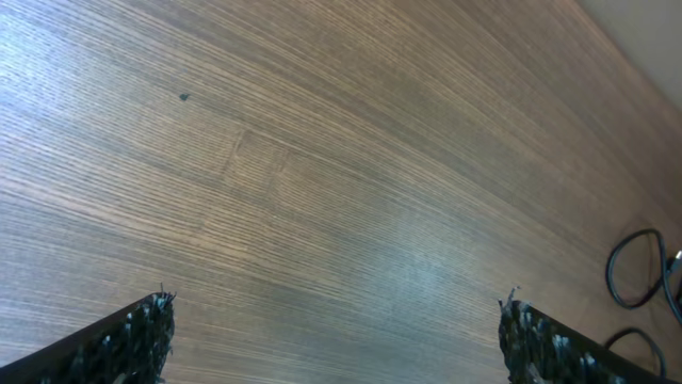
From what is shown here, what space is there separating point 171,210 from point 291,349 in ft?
0.498

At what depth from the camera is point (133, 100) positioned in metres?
0.229

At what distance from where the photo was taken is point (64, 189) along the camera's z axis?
220 millimetres

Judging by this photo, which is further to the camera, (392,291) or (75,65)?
(392,291)

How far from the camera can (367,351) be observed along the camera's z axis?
32.3 cm

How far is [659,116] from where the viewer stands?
46.0 centimetres

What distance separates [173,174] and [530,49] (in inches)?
14.31

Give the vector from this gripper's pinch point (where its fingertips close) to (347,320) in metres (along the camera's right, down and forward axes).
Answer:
(0.006, 0.081, 0.216)

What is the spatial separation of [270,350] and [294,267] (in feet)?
0.238

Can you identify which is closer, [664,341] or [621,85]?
[621,85]

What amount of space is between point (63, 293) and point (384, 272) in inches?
9.55

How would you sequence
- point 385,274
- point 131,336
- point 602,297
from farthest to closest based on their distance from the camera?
point 602,297 > point 385,274 > point 131,336

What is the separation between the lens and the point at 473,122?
0.341m

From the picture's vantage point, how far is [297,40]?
0.872 ft

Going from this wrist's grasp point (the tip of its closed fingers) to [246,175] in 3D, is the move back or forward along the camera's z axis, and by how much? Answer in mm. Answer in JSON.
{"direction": "forward", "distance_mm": 167}

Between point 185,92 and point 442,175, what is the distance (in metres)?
0.232

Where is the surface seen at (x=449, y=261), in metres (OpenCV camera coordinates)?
(0.108, 0.069, 0.349)

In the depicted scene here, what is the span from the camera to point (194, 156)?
0.811 ft

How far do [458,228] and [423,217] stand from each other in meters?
0.046

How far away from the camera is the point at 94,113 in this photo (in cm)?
22.1

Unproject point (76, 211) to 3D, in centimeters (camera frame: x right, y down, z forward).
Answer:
(-17.4, 1.2, 22.3)

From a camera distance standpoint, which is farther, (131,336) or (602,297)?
(602,297)

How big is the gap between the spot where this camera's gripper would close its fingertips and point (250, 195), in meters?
0.187

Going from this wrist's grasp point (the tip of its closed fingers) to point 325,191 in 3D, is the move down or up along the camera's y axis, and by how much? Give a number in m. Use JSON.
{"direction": "up", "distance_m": 0.035}

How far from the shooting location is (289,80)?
26.7cm

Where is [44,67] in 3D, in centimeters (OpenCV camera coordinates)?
(-18.2, -7.7, 20.9)

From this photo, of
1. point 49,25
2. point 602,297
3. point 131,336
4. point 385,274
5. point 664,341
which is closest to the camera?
point 131,336
